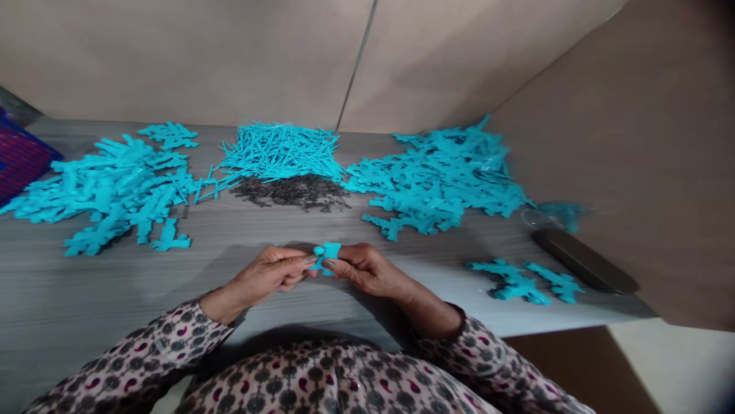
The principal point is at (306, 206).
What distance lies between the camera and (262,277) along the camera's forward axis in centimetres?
19.5

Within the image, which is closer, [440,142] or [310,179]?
[310,179]

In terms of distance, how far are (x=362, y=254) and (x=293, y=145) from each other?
1.192 ft

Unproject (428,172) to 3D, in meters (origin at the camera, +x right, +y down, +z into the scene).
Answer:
(0.293, -0.108, 0.430)

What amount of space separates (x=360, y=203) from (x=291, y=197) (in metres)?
0.147

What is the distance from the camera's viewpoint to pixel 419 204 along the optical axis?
358mm

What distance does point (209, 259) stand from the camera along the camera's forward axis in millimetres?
295

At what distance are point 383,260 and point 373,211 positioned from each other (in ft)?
0.600

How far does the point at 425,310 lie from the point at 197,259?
1.088 ft

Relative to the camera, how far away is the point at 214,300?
0.200 metres

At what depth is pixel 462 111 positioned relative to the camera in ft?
1.595

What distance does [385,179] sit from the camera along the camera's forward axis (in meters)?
0.405

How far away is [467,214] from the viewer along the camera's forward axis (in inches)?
15.32

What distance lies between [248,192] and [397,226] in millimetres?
317

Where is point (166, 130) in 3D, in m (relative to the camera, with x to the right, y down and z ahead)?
(-0.378, -0.275, 0.485)

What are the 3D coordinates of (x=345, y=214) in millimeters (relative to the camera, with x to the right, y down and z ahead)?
(80, 20, 364)

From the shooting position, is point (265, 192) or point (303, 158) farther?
point (303, 158)

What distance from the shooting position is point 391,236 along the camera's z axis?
1.107 feet

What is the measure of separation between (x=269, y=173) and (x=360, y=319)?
1.255 feet

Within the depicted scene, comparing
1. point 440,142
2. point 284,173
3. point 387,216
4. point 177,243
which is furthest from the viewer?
point 440,142

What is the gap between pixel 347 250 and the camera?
0.723ft

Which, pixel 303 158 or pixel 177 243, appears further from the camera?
pixel 303 158

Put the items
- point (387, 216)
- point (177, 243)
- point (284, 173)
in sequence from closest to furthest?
point (177, 243) < point (387, 216) < point (284, 173)
